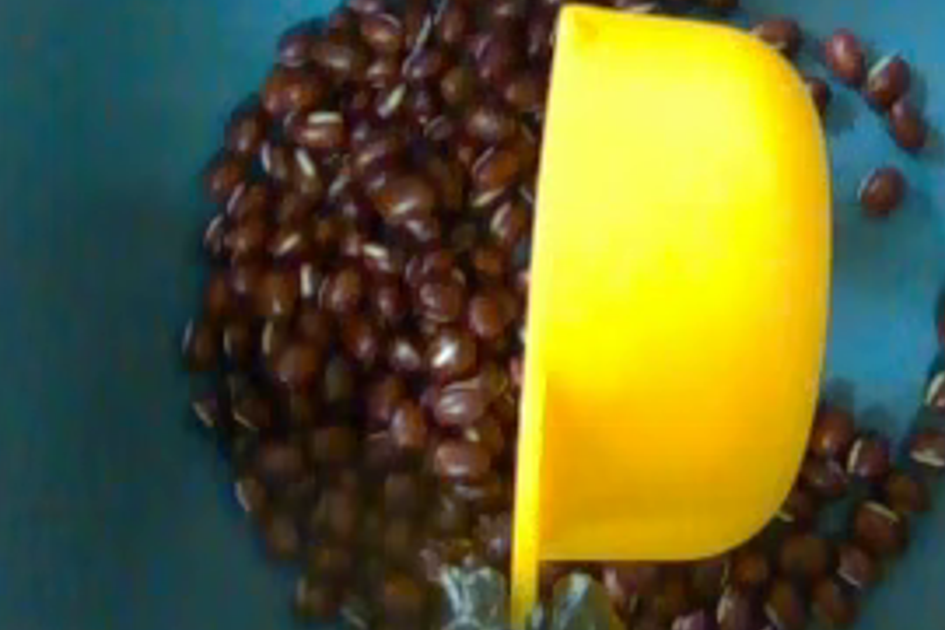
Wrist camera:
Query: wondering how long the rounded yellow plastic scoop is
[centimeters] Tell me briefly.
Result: Maybe 5.4cm.
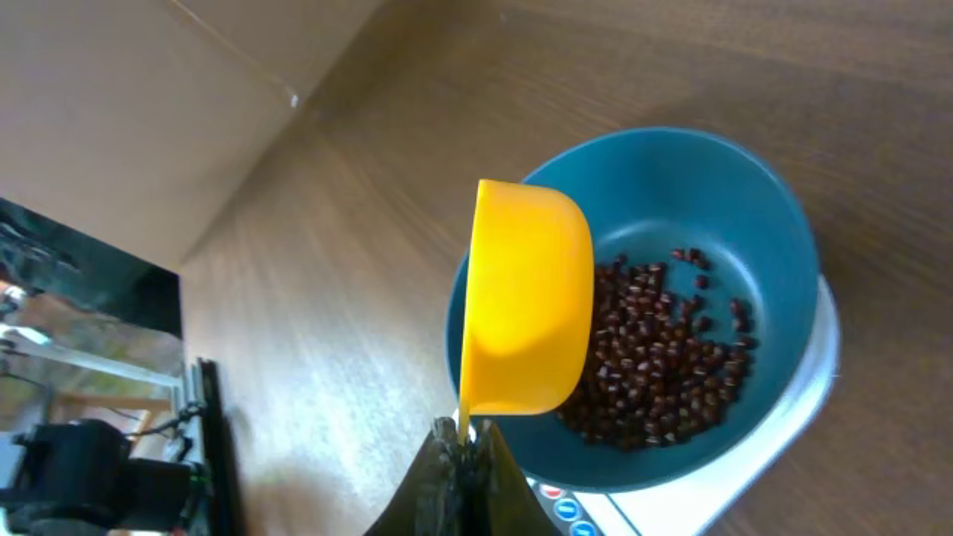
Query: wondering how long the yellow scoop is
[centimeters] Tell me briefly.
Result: Maybe 5.4cm.
